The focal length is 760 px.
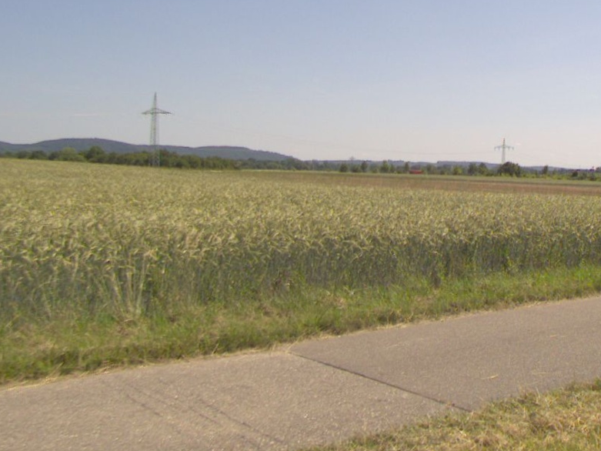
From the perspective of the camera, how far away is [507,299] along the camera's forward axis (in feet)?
32.6

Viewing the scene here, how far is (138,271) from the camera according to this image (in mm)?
9852

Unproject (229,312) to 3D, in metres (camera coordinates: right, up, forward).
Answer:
(-0.76, -0.94, 8.86)

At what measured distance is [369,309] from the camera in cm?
875

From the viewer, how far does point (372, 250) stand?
11.0 m

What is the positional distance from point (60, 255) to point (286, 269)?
2.67 meters

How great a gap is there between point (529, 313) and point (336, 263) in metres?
2.72

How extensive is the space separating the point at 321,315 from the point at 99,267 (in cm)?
248

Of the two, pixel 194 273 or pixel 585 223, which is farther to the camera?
pixel 585 223

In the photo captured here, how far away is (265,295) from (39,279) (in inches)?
105

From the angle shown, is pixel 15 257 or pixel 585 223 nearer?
pixel 15 257

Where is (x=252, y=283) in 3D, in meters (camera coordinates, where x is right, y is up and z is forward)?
(-0.56, -0.69, 9.76)

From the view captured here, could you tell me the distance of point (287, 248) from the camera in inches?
411

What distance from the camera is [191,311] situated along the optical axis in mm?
8513

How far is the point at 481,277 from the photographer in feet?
37.8

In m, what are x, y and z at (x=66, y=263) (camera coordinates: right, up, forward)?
(-2.81, -0.44, 9.95)

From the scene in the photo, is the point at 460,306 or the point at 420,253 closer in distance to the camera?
the point at 460,306

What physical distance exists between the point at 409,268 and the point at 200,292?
10.3ft

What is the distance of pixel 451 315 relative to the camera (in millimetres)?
9114

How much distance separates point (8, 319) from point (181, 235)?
3.20 m

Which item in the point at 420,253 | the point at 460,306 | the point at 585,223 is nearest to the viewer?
the point at 460,306

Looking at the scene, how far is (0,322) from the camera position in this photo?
7839 mm

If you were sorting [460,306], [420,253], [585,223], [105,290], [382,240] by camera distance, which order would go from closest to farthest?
[105,290]
[460,306]
[382,240]
[420,253]
[585,223]
